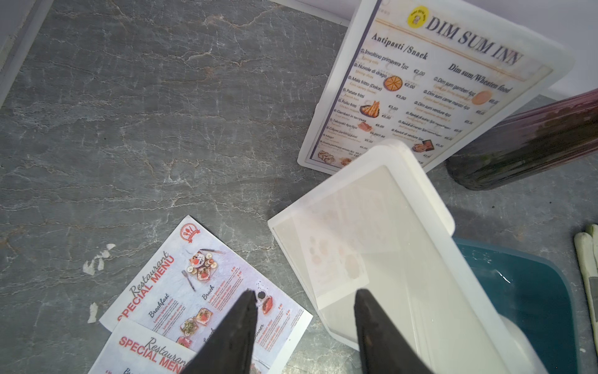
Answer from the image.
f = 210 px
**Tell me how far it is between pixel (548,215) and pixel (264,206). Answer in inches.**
Approximately 21.5 inches.

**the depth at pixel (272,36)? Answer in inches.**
Approximately 13.9 inches.

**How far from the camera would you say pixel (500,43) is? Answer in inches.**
Approximately 6.0 inches.

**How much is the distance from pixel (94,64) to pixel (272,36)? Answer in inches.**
Approximately 10.1 inches.

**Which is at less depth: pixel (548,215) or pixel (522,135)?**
Pixel (522,135).

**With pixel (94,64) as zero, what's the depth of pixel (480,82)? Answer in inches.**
Approximately -4.3 inches.

